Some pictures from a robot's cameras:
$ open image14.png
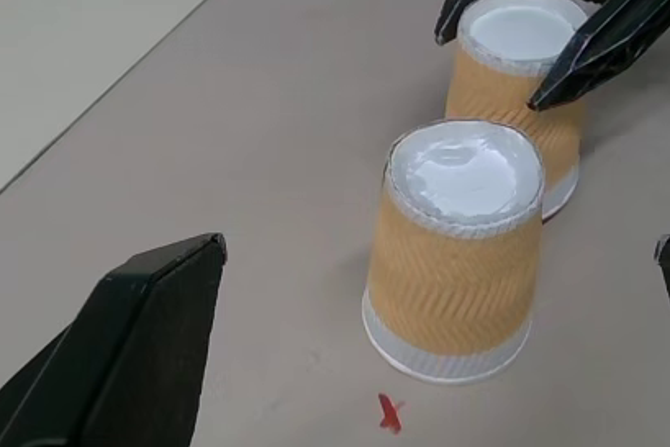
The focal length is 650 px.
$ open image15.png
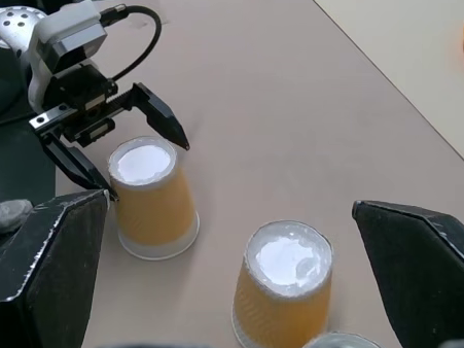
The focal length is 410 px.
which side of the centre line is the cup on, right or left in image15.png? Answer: left
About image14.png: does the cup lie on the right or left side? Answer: right
